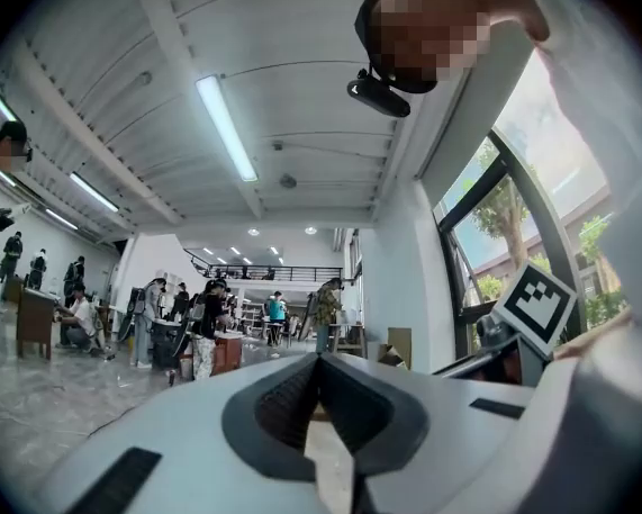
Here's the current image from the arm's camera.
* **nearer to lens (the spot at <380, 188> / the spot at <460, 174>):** The spot at <460, 174>
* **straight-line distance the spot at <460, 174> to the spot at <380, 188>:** 4.0 feet
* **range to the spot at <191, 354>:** 5.8 feet
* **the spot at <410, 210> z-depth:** 5.1 feet
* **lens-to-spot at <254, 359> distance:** 9.1 feet
